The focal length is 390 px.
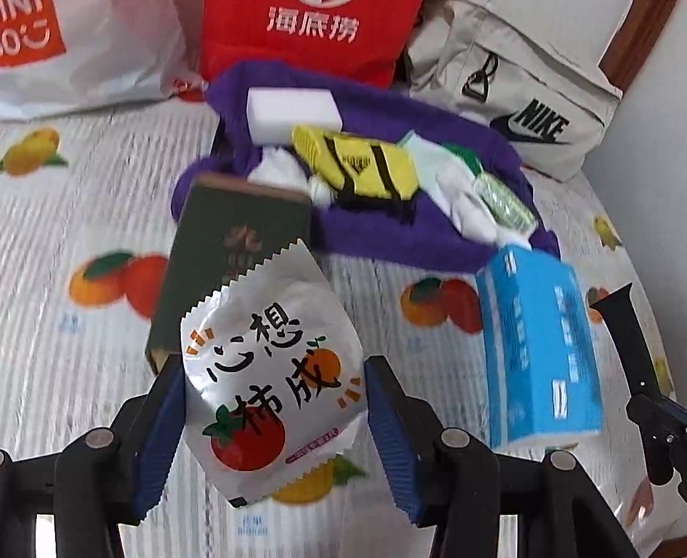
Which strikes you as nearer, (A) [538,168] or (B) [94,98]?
(B) [94,98]

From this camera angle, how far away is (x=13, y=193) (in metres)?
0.230

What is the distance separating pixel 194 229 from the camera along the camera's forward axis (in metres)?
0.203

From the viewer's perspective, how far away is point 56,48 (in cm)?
20.6

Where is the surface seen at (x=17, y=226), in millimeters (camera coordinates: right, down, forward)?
(-253, -41, 220)

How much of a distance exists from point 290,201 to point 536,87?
37.8 centimetres

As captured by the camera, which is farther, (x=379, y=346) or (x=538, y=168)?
(x=538, y=168)

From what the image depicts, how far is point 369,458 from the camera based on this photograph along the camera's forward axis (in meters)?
0.231

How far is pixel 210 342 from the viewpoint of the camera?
0.346ft

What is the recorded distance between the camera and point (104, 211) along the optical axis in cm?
25.4

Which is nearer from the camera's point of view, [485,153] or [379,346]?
[379,346]

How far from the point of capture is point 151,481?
0.225 ft

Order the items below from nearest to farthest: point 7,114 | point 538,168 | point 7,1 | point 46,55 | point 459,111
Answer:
1. point 7,1
2. point 46,55
3. point 7,114
4. point 459,111
5. point 538,168

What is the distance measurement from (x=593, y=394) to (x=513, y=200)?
188 millimetres

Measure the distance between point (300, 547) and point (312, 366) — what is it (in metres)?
0.154

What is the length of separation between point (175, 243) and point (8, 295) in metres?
0.145

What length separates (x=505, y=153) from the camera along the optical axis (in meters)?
0.424

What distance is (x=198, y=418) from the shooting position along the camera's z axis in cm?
10.2

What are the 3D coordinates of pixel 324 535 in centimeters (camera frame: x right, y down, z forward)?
(-0.5, 15.4, 19.5)

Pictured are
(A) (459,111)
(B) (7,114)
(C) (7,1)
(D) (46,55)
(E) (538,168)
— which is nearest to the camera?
(C) (7,1)

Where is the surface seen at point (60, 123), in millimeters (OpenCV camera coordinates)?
(-274, -157, 281)

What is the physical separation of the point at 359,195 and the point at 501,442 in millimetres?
215

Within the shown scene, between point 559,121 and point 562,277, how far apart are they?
0.271 meters
